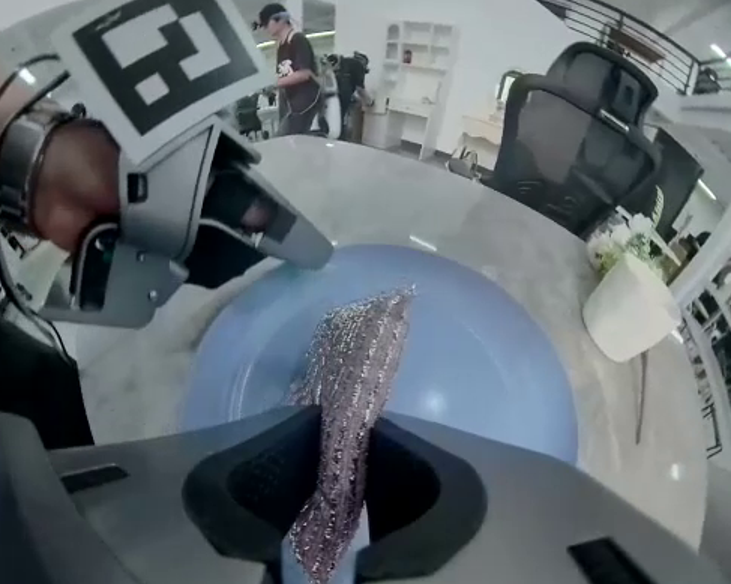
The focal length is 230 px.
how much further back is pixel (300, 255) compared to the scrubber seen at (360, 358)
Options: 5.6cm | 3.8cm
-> 5.6cm
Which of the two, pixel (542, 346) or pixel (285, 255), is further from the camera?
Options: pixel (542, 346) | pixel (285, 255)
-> pixel (542, 346)
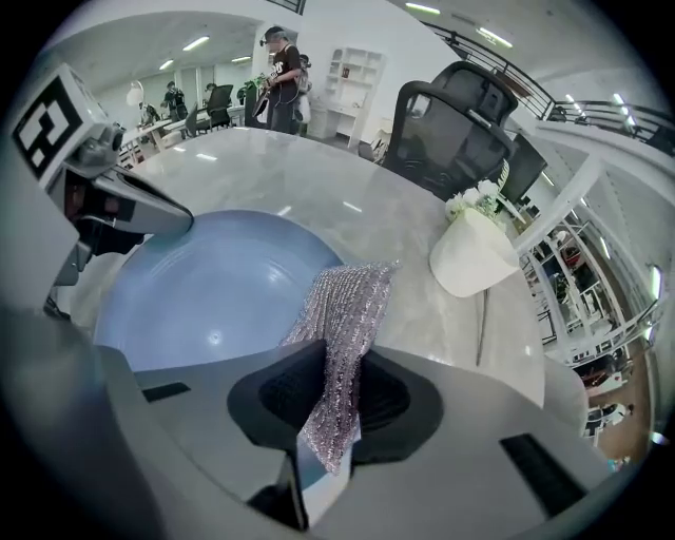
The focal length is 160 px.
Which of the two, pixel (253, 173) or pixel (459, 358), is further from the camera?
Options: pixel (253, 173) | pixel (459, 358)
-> pixel (253, 173)
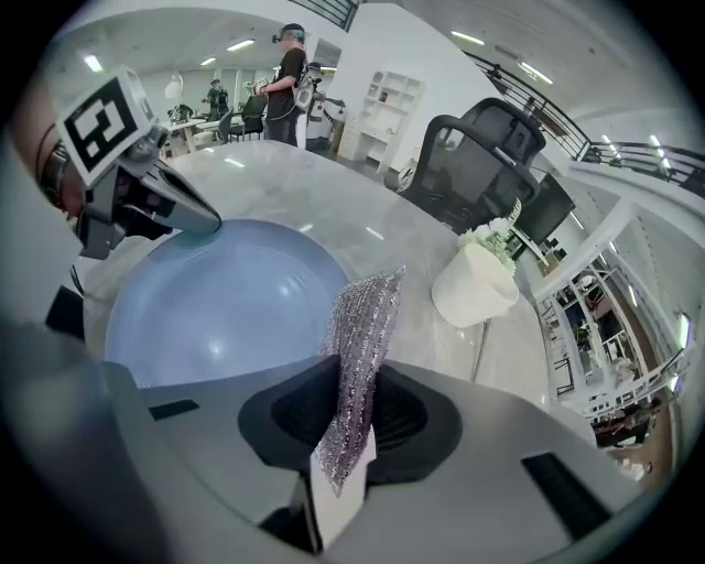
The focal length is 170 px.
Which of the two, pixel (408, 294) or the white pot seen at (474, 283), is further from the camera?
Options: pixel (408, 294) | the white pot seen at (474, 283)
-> pixel (408, 294)
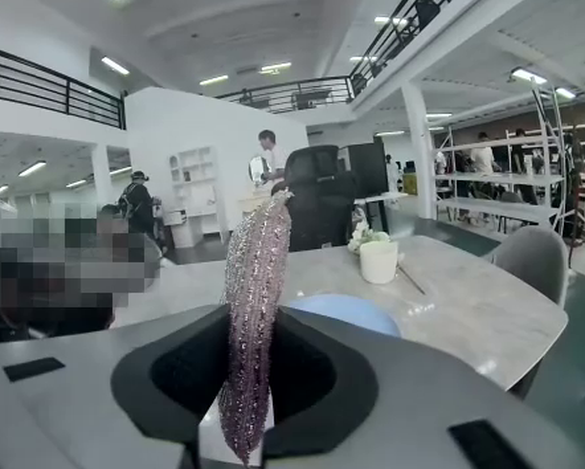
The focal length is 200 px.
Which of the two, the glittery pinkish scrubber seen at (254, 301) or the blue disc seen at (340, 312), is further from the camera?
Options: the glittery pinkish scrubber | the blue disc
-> the blue disc
